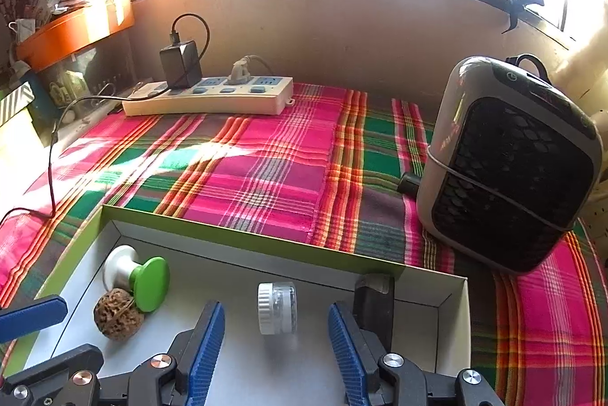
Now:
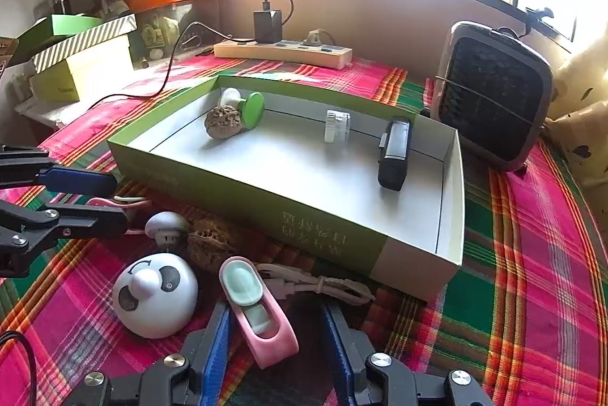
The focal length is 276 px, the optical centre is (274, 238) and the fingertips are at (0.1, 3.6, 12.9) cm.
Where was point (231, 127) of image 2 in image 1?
[126, 330]
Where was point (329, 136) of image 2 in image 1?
[266, 330]
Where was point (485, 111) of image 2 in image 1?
[502, 215]
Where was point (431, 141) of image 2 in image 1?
[425, 291]
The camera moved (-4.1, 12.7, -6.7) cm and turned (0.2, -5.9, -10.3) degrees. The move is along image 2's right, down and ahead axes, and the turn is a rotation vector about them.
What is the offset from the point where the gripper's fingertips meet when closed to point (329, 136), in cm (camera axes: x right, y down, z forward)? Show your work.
In image 1: (266, 330)
Lens distortion: small
Without the rotation = (266, 330) rotated by (-0.2, 5.9, 10.3) degrees = (278, 331)
Shift in y = 331 - 136 = 195 px
Pixels from centre = 331 - 238 = 93 px
Depth = (focal length * move down - pixels from centre * move ahead) / shift = (276 * 12.7 - 93 * (-6.7)) / 195 = (3505.2 - (-623.1)) / 195 = 4128.3 / 195 = 21.2 cm
Right of the camera ≈ 4.5 cm
Down from the camera ≈ -8.4 cm
From the fingertips = (right, down, depth) - fingertips = (4.5, -8.4, 21.2) - (0.1, 3.6, 12.9) = (4.4, -12.0, 8.3) cm
Between the fingers? no
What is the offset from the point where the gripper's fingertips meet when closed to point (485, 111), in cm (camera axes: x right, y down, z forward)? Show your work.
In image 1: (502, 215)
Lens distortion: too large to triangulate
Depth by eye ≈ 17.6 cm
Right of the camera ≈ 19.3 cm
Down from the camera ≈ -11.6 cm
From the fingertips = (right, down, depth) - fingertips = (19.3, -11.6, 17.6) - (0.1, 3.6, 12.9) = (19.2, -15.2, 4.7) cm
Between the fingers? no
